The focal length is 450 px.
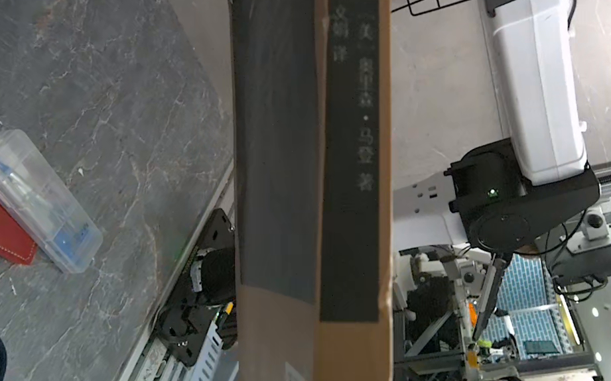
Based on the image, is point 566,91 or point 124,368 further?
point 124,368

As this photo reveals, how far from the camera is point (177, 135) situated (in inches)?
23.95

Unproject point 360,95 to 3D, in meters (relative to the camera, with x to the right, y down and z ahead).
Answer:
(0.009, -0.014, 0.070)

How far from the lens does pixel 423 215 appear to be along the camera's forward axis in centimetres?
43.8

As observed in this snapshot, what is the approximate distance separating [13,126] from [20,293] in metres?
0.13

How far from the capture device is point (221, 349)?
0.58 meters

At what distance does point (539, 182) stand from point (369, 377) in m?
0.37

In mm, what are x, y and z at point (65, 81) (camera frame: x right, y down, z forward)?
(-232, -101, 462)

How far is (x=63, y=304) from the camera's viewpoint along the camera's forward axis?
410 mm

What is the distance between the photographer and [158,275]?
1.700 feet

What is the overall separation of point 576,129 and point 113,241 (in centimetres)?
44.3

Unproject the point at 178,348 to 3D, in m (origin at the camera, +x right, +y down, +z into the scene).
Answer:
(-0.133, 0.158, 0.506)

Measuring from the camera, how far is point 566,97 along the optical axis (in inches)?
12.76

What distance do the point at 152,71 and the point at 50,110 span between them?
172mm

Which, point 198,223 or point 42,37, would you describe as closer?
point 42,37

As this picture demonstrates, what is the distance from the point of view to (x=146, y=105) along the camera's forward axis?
563mm

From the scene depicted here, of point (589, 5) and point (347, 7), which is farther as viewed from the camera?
point (589, 5)

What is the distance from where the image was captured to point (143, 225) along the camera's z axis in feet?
1.70

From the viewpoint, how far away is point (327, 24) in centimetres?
7.1

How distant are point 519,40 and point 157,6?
50.3 cm

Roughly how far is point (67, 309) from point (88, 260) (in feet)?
0.13

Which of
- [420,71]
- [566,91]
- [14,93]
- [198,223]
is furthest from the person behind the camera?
[420,71]

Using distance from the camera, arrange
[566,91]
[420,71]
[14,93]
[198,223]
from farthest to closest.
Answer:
[420,71]
[198,223]
[14,93]
[566,91]
